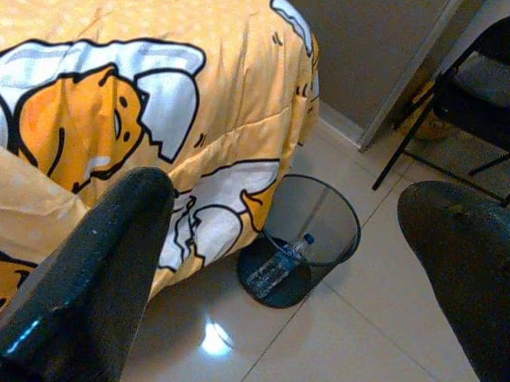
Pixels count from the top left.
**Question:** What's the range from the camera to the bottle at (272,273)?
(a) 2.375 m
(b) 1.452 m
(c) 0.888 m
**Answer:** (c) 0.888 m

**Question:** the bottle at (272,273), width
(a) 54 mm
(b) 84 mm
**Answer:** (a) 54 mm

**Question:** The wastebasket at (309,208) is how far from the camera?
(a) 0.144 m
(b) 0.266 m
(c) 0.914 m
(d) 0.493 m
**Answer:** (c) 0.914 m

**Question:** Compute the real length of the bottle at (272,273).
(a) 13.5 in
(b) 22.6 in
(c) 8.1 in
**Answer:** (c) 8.1 in

